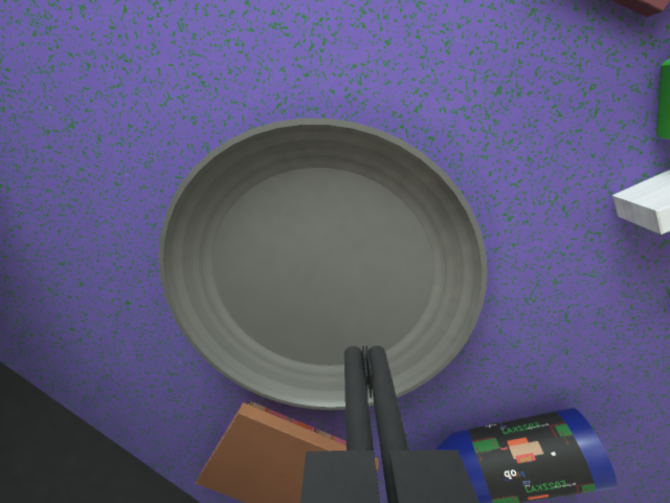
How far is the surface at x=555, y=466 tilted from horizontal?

Approximately 39 degrees

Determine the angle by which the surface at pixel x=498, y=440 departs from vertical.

Approximately 1 degree

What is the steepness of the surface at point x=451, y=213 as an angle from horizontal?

Approximately 37 degrees

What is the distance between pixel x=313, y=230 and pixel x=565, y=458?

Approximately 255 mm

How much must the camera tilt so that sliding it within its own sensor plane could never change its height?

Approximately 24 degrees

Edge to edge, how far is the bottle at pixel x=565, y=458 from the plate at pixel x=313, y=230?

Approximately 71 mm

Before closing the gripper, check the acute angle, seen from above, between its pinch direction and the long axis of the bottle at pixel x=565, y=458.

Approximately 21 degrees

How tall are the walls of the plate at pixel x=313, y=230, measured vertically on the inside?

Approximately 19 mm

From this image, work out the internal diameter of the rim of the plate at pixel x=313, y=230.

Approximately 221 mm

